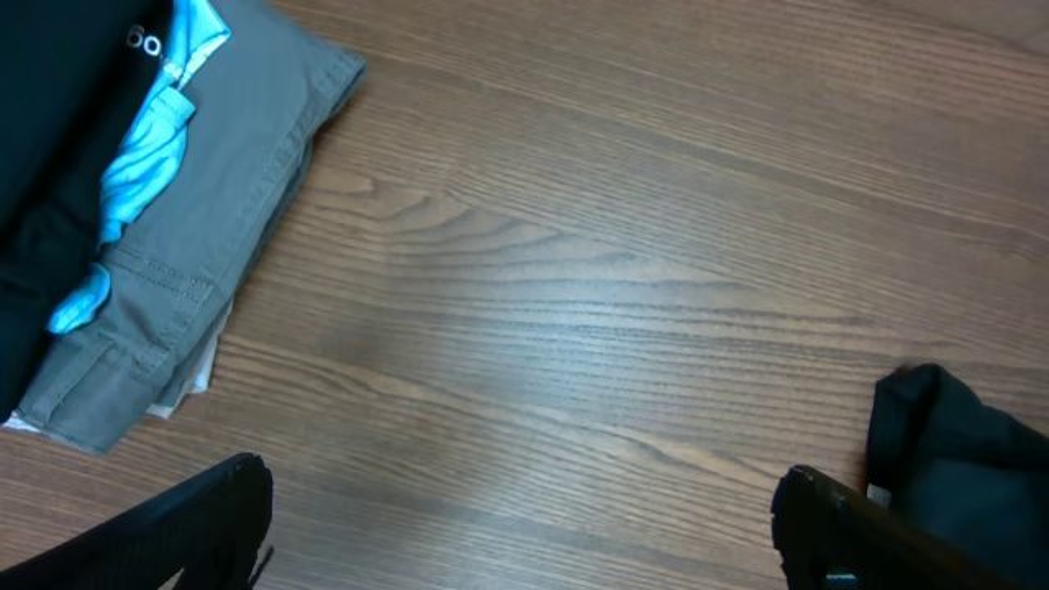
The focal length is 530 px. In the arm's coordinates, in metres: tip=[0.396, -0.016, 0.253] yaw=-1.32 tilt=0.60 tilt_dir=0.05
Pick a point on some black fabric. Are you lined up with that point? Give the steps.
Black fabric: at (956, 458)
Where the gripper would land if lowered vertically: (469, 397)
Offset right in the image ≈ 0.324 m
Offset up in the image ≈ -0.037 m
Image right, in the arm's axes = (cos(yaw), sin(yaw)) = (cos(-1.32), sin(-1.32)) = (0.248, -0.969)
Image up, in the arm's axes = (-sin(yaw), cos(yaw)) = (0.969, 0.248)
Move = offset right × image right + offset up × image up = 0.324 × (0.248, -0.969) + (-0.037) × (0.969, 0.248) = (0.044, -0.323) m
Goal = tip + move = (0.396, -0.016) + (0.044, -0.323) = (0.440, -0.339) m
Distance to move = √(0.044² + (-0.323)²) = 0.326 m
Lined up (within 0.02 m)? 0.326 ≥ 0.02, so no
